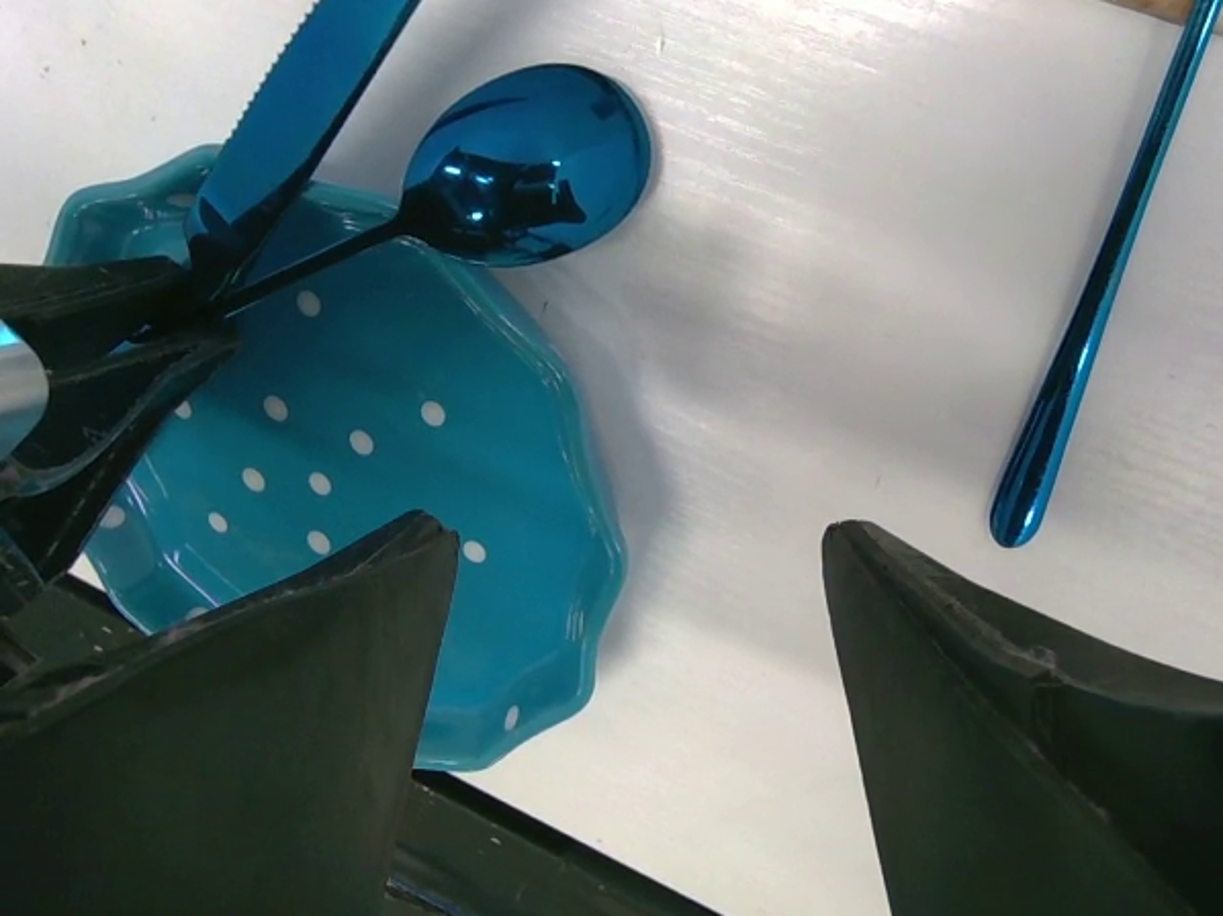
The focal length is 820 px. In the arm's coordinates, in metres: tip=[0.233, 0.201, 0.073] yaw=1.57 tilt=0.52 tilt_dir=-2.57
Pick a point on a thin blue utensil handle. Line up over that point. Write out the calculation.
Thin blue utensil handle: at (1029, 475)
Going straight down, the gripper lands at: (720, 402)
Offset right in the image ≈ 0.075 m
Offset up in the image ≈ -0.009 m
Image right, in the arm's axes = (cos(yaw), sin(yaw)) = (cos(1.57), sin(1.57)) = (0.001, 1.000)
Image up, in the arm's axes = (-sin(yaw), cos(yaw)) = (-1.000, 0.001)
Move = offset right × image right + offset up × image up = 0.075 × (0.001, 1.000) + (-0.009) × (-1.000, 0.001) = (0.009, 0.075) m
Target = tip + move = (0.233, 0.201) + (0.009, 0.075) = (0.242, 0.276) m
Length of the move = √(0.009² + 0.075²) = 0.076 m
Already lined up (within 0.02 m)? 0.076 ≥ 0.02, so no
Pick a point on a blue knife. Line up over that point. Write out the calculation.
Blue knife: at (301, 105)
Going straight down, the gripper lands at: (720, 402)
Offset right in the image ≈ -0.084 m
Offset up in the image ≈ 0.071 m
Image right, in the arm's axes = (cos(yaw), sin(yaw)) = (cos(1.57), sin(1.57)) = (0.001, 1.000)
Image up, in the arm's axes = (-sin(yaw), cos(yaw)) = (-1.000, 0.001)
Move = offset right × image right + offset up × image up = -0.084 × (0.001, 1.000) + 0.071 × (-1.000, 0.001) = (-0.071, -0.084) m
Target = tip + move = (0.233, 0.201) + (-0.071, -0.084) = (0.162, 0.117) m
Length of the move = √((-0.071)² + (-0.084)²) = 0.110 m
Already lined up (within 0.02 m)? 0.110 ≥ 0.02, so no
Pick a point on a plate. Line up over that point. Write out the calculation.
Plate: at (393, 387)
Going straight down, the gripper lands at: (720, 402)
Offset right in the image ≈ -0.088 m
Offset up in the image ≈ -0.002 m
Image right, in the arm's axes = (cos(yaw), sin(yaw)) = (cos(1.57), sin(1.57)) = (0.001, 1.000)
Image up, in the arm's axes = (-sin(yaw), cos(yaw)) = (-1.000, 0.001)
Move = offset right × image right + offset up × image up = -0.088 × (0.001, 1.000) + (-0.002) × (-1.000, 0.001) = (0.002, -0.088) m
Target = tip + move = (0.233, 0.201) + (0.002, -0.088) = (0.235, 0.113) m
Length of the move = √(0.002² + (-0.088)²) = 0.088 m
Already lined up (within 0.02 m)? 0.088 ≥ 0.02, so no
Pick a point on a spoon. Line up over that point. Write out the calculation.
Spoon: at (534, 166)
Going straight down, the gripper lands at: (720, 402)
Offset right in the image ≈ -0.035 m
Offset up in the image ≈ 0.059 m
Image right, in the arm's axes = (cos(yaw), sin(yaw)) = (cos(1.57), sin(1.57)) = (0.001, 1.000)
Image up, in the arm's axes = (-sin(yaw), cos(yaw)) = (-1.000, 0.001)
Move = offset right × image right + offset up × image up = -0.035 × (0.001, 1.000) + 0.059 × (-1.000, 0.001) = (-0.059, -0.035) m
Target = tip + move = (0.233, 0.201) + (-0.059, -0.035) = (0.174, 0.166) m
Length of the move = √((-0.059)² + (-0.035)²) = 0.069 m
Already lined up (within 0.02 m)? 0.069 ≥ 0.02, so no
